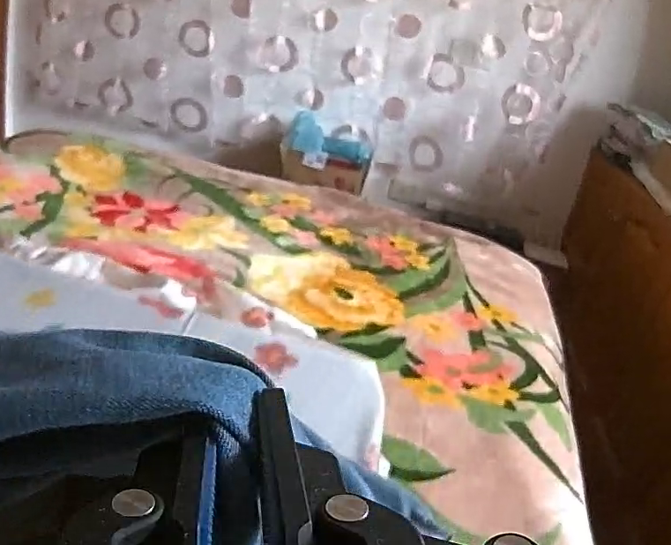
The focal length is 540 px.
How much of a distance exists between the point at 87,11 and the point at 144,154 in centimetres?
97.2

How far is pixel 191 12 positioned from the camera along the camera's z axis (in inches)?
72.50

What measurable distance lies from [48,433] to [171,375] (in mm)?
28

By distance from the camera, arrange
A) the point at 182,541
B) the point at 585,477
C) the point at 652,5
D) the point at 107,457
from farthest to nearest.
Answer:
the point at 652,5 → the point at 585,477 → the point at 107,457 → the point at 182,541

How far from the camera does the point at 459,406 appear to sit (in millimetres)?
840

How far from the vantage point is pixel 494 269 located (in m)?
1.328

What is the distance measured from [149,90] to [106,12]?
14.82 inches

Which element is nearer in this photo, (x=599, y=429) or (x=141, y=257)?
(x=141, y=257)

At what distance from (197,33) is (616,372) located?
1875 mm

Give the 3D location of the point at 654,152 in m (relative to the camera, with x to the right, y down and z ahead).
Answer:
(1.082, -0.377, 1.554)

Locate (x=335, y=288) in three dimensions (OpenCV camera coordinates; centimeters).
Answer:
(0.0, 3.2, 107.5)

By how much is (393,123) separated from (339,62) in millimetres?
308

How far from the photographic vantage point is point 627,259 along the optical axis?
1.581 m

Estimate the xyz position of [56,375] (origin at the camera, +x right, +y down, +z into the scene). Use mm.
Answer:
(-53, 21, 94)

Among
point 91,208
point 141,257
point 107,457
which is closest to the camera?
point 107,457

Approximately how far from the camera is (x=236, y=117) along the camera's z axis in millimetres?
2040

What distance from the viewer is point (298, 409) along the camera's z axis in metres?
0.386

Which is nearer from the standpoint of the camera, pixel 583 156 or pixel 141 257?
pixel 141 257

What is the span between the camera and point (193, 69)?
1.949 meters

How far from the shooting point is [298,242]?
1.221 meters

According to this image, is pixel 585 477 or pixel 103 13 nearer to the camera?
pixel 585 477

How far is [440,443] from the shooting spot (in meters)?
0.761

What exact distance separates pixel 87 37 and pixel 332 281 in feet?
5.255
